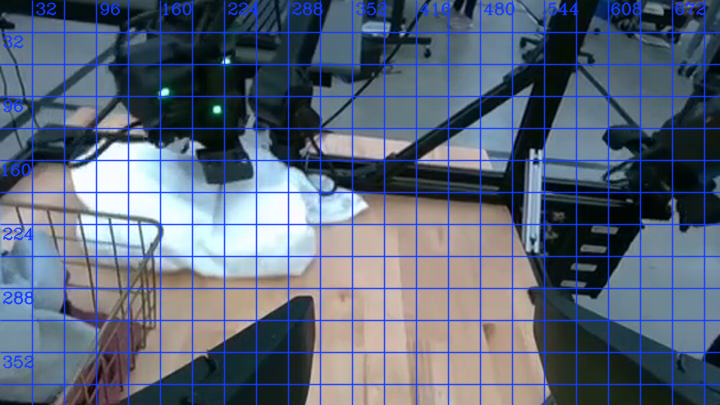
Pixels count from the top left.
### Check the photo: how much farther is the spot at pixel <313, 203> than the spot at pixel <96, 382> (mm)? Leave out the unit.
287

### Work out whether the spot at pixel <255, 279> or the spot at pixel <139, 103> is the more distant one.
spot at pixel <255, 279>

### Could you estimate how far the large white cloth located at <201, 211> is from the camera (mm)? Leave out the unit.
554

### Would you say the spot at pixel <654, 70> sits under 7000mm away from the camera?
yep

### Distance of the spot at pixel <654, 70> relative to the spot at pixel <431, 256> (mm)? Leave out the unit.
4773

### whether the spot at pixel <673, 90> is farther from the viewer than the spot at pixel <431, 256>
yep

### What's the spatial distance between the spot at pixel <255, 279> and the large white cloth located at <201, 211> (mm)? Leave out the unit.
101

